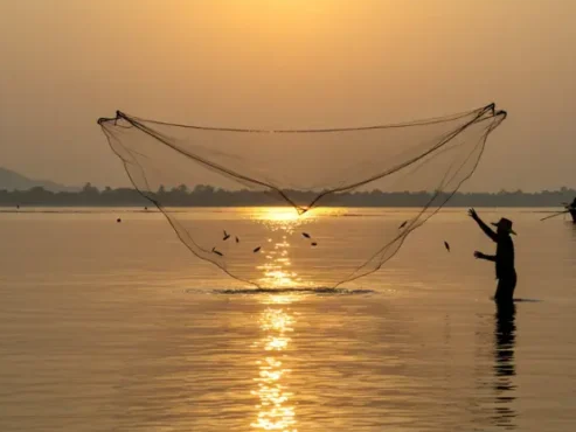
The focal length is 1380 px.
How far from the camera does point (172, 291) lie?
42636 millimetres

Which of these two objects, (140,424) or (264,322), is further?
(264,322)

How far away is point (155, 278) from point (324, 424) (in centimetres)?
3303

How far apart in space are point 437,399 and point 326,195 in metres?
15.4

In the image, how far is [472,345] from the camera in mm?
26834

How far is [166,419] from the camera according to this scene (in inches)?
707

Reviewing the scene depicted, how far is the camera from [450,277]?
170ft

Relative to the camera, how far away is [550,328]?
3028cm

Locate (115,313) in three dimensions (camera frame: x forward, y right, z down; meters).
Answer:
(34.55, -4.31, 2.43)

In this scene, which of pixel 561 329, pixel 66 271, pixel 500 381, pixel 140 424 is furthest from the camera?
pixel 66 271

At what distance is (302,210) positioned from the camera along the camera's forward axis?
34.1 metres

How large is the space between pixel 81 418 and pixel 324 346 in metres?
9.08

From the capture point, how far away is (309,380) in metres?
21.5

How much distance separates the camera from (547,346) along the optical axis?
26.6 metres

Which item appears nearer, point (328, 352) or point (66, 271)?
point (328, 352)

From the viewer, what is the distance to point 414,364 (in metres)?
23.8

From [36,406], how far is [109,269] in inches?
1525

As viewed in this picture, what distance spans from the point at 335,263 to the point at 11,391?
133 feet

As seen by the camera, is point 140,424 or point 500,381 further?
point 500,381

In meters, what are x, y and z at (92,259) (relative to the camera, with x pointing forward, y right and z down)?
(66.94, -9.41, 2.11)

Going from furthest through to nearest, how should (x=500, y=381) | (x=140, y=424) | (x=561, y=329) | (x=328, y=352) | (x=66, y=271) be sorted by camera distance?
(x=66, y=271), (x=561, y=329), (x=328, y=352), (x=500, y=381), (x=140, y=424)

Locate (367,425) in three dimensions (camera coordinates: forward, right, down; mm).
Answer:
(17399, 1000, 2641)

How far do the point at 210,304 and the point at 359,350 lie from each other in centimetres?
1176
